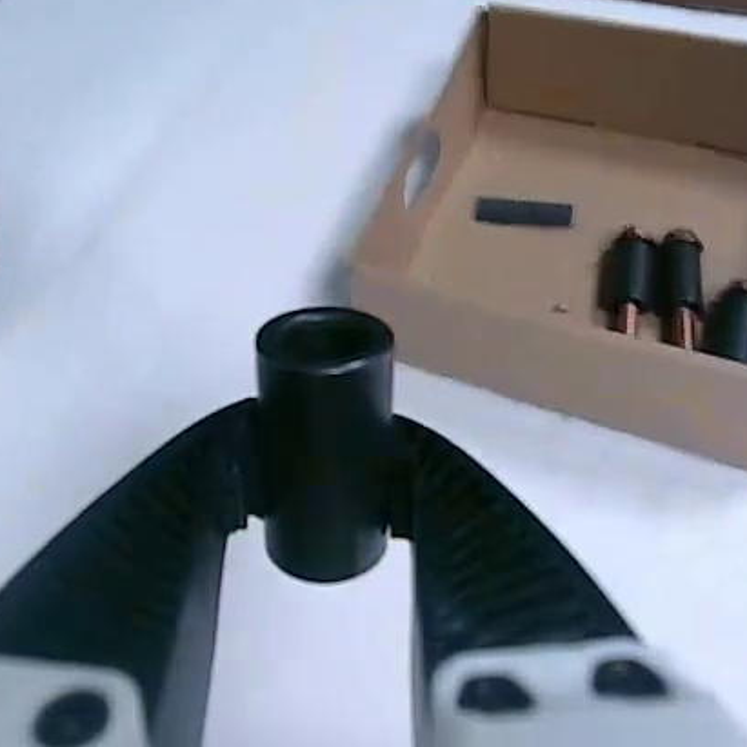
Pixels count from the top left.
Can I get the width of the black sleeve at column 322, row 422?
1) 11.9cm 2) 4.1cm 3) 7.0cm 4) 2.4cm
4
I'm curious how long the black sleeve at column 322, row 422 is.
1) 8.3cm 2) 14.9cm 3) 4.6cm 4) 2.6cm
3
